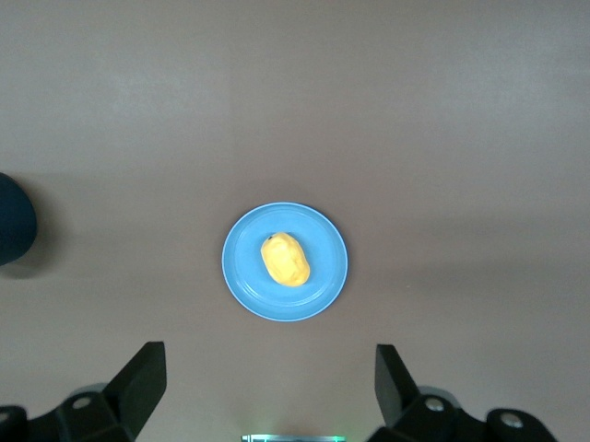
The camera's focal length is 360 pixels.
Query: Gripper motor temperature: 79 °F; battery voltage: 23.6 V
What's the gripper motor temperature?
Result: The gripper motor temperature is 79 °F.
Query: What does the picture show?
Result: A yellow, potato-like object sits on a round blue plate on a plain grey surface, with two black gripper fingers at the bottom and a dark rounded object at the left edge.
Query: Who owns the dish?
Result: Can't tell from the photo.
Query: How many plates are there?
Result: There is one plate.
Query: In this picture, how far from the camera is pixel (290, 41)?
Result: 511 mm
